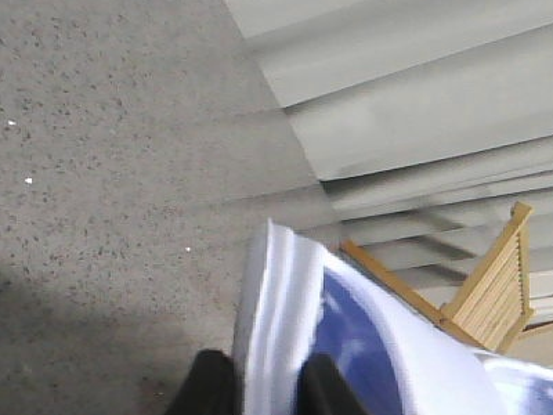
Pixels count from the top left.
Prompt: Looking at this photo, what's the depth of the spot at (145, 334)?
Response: 41.1 cm

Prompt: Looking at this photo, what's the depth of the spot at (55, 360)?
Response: 32.1 cm

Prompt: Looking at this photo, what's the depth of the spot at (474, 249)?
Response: 125.4 cm

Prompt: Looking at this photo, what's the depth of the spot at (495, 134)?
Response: 92.7 cm

